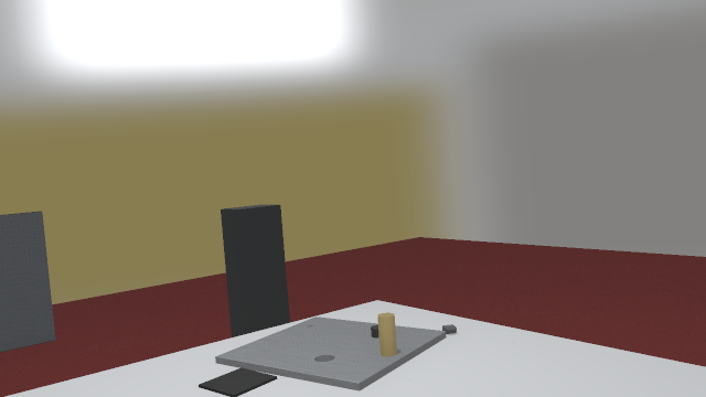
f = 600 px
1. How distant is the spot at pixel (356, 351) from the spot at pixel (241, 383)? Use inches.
5.4
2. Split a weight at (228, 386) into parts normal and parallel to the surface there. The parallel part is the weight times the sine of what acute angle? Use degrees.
1
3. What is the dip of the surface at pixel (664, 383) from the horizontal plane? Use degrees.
0
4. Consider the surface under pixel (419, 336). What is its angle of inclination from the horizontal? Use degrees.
0
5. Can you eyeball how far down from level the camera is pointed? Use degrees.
3
